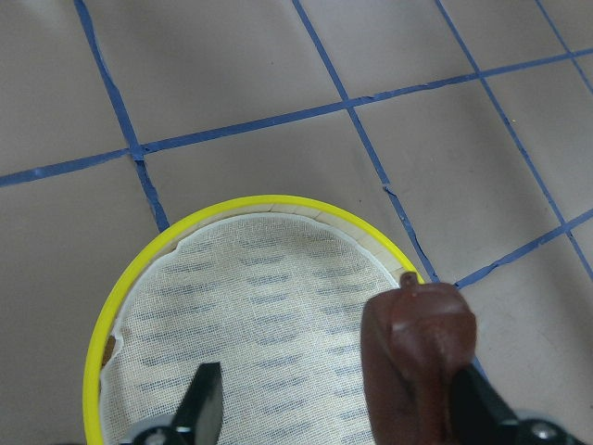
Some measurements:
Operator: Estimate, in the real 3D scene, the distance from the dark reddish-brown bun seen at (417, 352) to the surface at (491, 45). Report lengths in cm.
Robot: 62.9 centimetres
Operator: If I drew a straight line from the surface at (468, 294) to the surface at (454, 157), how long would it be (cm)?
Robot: 17.1 centimetres
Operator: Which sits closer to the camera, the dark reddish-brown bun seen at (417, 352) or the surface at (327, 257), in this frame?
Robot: The dark reddish-brown bun seen at (417, 352)
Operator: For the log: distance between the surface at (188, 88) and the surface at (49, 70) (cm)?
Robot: 12.1 centimetres
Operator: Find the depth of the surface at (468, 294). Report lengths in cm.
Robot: 47.2 centimetres
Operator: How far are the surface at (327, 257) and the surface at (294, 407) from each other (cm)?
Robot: 10.3 centimetres
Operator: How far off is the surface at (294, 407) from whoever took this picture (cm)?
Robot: 27.7 centimetres
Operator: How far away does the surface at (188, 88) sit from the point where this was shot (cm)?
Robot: 42.5 centimetres
